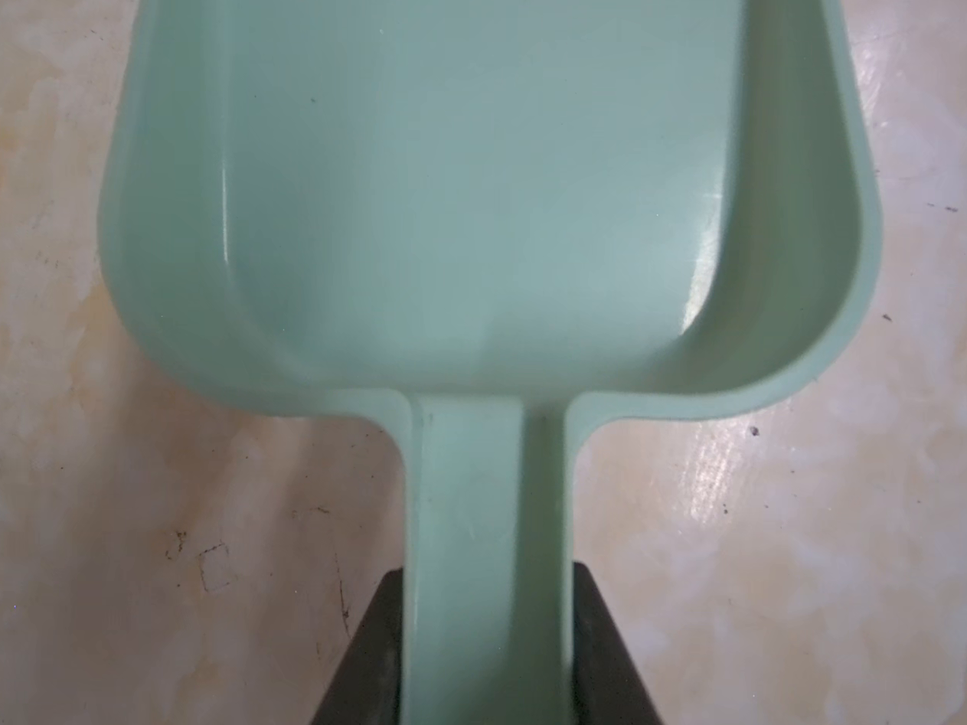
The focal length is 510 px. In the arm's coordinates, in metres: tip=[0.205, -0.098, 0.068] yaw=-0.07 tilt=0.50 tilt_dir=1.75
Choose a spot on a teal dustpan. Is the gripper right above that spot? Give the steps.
Teal dustpan: pixel (481, 148)
Going straight down, the gripper lands at: (470, 607)
Gap right in the picture ≈ -0.001 m
Gap up in the picture ≈ 0.089 m
Picture right, in the arm's axes = (cos(yaw), sin(yaw)) = (cos(-0.07), sin(-0.07)) = (0.998, -0.070)
Picture up, in the arm's axes = (-sin(yaw), cos(yaw)) = (0.070, 0.998)
Move = gap right · picture right + gap up · picture up = -0.001 · (0.998, -0.070) + 0.089 · (0.070, 0.998) = (0.005, 0.089) m
Target = tip + move = (0.205, -0.098) + (0.005, 0.089) = (0.210, -0.009) m
Distance to move = √(0.005² + 0.089²) = 0.089 m
Lined up (within 0.02 m)? 0.089 ≥ 0.02, so no
